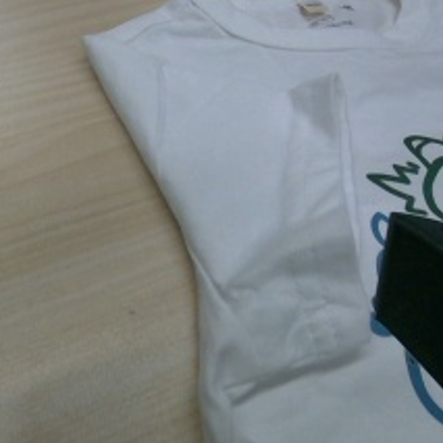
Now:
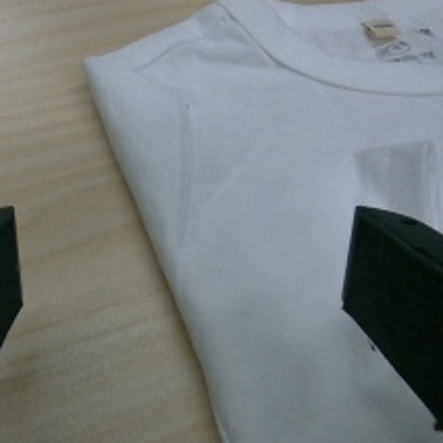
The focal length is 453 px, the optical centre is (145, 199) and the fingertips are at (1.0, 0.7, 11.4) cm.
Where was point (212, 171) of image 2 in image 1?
[181, 105]
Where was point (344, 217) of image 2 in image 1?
[280, 130]
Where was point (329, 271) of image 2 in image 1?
[269, 161]
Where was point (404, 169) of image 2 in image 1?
[320, 94]
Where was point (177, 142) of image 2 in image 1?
[155, 88]
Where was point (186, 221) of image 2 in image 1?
[163, 135]
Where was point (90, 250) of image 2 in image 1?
[94, 162]
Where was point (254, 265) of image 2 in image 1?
[214, 159]
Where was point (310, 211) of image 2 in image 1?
[255, 127]
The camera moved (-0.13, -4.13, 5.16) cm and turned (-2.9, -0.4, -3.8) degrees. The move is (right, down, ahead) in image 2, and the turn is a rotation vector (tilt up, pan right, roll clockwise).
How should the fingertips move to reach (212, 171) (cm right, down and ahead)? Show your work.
Same point in image 1: (181, 105)
Lens distortion: small
With the camera's turn undone = (181, 105) rotated by (2.9, 0.4, 3.8) degrees = (192, 84)
Parallax in y = 84 - 171 = -87 px
Pixels from centre = 84 - 199 = -115 px
Depth = (focal length × move down - pixels from centre × move ahead) / parallax = (453 × (-4.13) - (-115) × 5.16) / (-87) = (-1870.89 - (-593.4)) / (-87) = -1277.49 / (-87) = 14.7 cm
Right of the camera = (x - centre x) × depth / focal length = (212 - 145) × 14.7 / 453 = 2.2 cm
Down from the camera = (y - centre y) × depth / focal length = (171 - 199) × 14.7 / 453 = -0.9 cm
From the fingertips = (right, down, depth) - fingertips = (2.2, -0.9, 14.7) - (1.0, 0.7, 11.4) = (1.2, -1.6, 3.3) cm
Between the fingers? no
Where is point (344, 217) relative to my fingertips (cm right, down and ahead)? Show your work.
Same point in image 1: (280, 130)
Lens distortion: small
With the camera's turn undone = (280, 130) rotated by (2.9, 0.4, 3.8) degrees = (290, 116)
Parallax in y = 116 - 217 = -101 px
Pixels from centre = 116 - 199 = -83 px
Depth = (focal length × move down - pixels from centre × move ahead) / parallax = (453 × (-4.13) - (-83) × 5.16) / (-101) = (-1870.89 - (-428.28)) / (-101) = -1442.61 / (-101) = 14.3 cm
Right of the camera = (x - centre x) × depth / focal length = (344 - 145) × 14.3 / 453 = 6.3 cm
Down from the camera = (y - centre y) × depth / focal length = (217 - 199) × 14.3 / 453 = 0.6 cm
From the fingertips = (right, down, depth) - fingertips = (6.3, 0.6, 14.3) - (1.0, 0.7, 11.4) = (5.3, -0.1, 2.9) cm
Between the fingers? no
